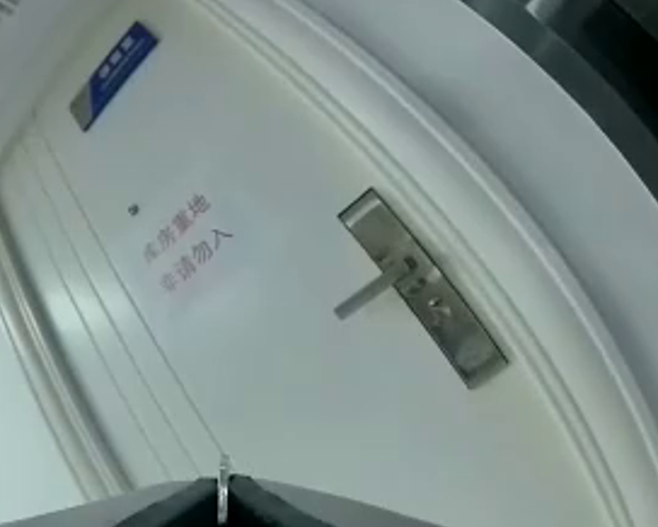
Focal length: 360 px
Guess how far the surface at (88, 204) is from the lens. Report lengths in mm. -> Maybe 728 millimeters.
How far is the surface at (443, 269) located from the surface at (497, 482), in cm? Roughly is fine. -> Around 32 centimeters, point to point.
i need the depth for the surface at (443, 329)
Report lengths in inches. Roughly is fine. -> About 21 inches.
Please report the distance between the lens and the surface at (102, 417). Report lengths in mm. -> Its depth is about 655 millimeters.
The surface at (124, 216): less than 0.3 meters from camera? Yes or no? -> no
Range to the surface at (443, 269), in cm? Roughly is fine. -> Looks like 55 centimeters.
